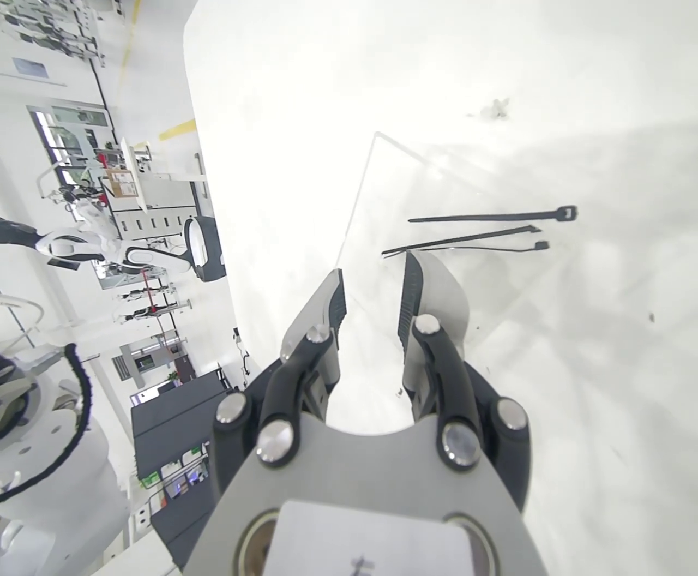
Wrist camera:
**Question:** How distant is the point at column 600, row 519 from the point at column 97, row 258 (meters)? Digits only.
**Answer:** 3.071

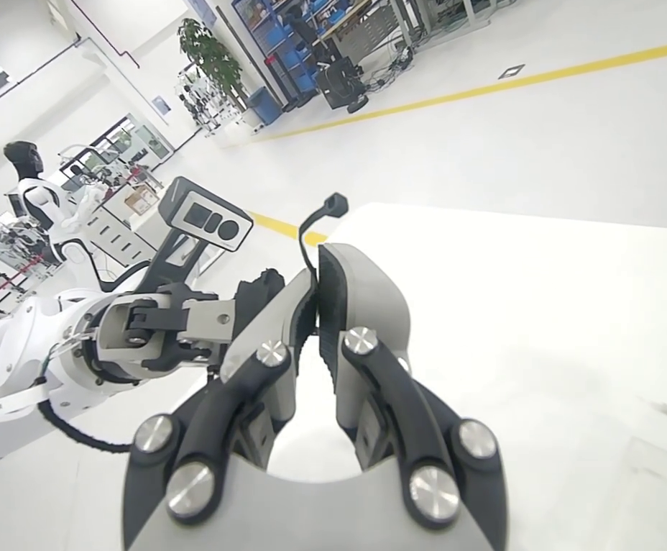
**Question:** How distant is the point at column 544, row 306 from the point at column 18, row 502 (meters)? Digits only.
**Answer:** 3.028

